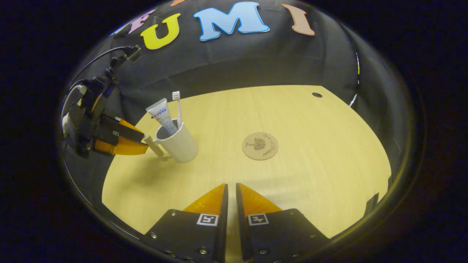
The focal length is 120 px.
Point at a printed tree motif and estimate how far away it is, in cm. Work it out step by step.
Location: (259, 144)
Endpoints: (246, 144), (265, 144)
Size in the image = 265 - 246 = 19 px
True size ≈ 4.9 cm
Distance from the camera = focal length · true size / size in the image = 120 · 4.9 / 19 = 30.9 cm
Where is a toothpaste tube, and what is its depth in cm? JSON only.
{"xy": [158, 110], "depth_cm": 18.6}
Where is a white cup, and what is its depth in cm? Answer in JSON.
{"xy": [179, 144], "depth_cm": 23.3}
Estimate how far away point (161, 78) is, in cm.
52.8
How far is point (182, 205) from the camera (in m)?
0.187
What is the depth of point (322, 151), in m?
0.236
